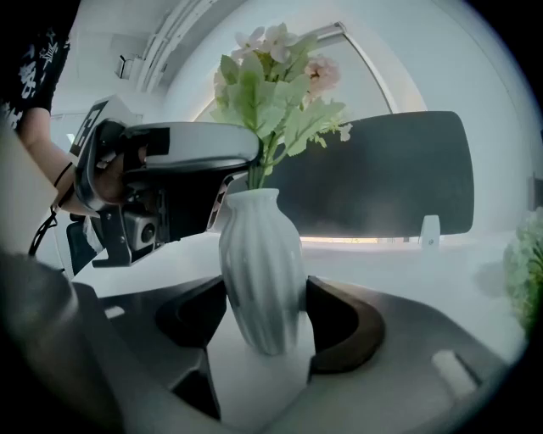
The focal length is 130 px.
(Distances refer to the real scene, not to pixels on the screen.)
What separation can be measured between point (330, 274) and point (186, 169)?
8.35 inches

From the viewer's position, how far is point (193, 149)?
0.211 feet

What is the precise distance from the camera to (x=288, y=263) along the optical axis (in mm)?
65

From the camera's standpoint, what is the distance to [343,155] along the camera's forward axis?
215 millimetres

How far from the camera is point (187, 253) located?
13.37 inches

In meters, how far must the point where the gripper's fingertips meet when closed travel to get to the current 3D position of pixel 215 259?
0.22

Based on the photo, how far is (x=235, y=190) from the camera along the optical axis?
1.341 feet

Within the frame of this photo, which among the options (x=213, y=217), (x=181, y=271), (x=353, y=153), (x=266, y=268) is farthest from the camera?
(x=181, y=271)

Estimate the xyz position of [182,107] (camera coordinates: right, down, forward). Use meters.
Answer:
(-0.736, -0.925, 0.780)

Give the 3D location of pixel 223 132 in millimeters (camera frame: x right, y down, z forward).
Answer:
(-27, -50, 68)

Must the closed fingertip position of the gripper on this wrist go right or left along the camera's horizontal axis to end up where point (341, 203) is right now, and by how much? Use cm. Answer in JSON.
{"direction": "right", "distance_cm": 15.3}

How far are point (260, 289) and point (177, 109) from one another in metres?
1.52

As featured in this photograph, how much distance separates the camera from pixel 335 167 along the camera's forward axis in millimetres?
229

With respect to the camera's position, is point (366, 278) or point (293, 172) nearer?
point (366, 278)

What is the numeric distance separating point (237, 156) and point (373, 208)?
25.2cm

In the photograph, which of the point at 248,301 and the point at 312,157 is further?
the point at 312,157

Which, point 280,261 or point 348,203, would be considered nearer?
point 280,261

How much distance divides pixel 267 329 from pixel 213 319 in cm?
3.5

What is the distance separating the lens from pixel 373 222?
0.20 m

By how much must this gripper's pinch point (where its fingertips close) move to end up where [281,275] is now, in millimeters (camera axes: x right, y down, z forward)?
(14, -21, -44)

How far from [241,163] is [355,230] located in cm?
25.1

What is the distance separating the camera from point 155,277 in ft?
0.66

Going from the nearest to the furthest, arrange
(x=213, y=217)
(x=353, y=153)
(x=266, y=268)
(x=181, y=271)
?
(x=266, y=268) < (x=213, y=217) < (x=353, y=153) < (x=181, y=271)

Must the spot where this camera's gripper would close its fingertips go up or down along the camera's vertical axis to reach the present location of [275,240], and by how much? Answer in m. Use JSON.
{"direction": "up", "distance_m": 0.040}

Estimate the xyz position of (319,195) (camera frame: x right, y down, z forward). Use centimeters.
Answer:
(10.8, -4.1, 25.9)

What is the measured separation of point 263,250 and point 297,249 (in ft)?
0.06

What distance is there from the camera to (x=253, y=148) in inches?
3.08
